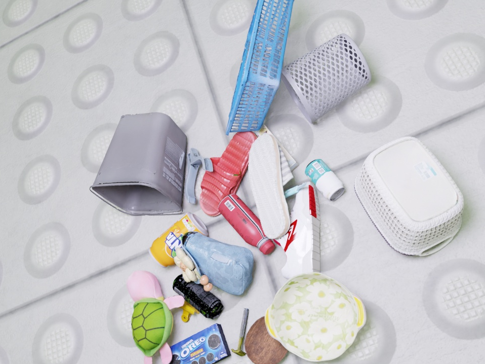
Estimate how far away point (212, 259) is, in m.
1.044
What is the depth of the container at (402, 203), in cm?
100.9
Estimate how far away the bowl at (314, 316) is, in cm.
101.2
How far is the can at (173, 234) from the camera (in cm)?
118.4
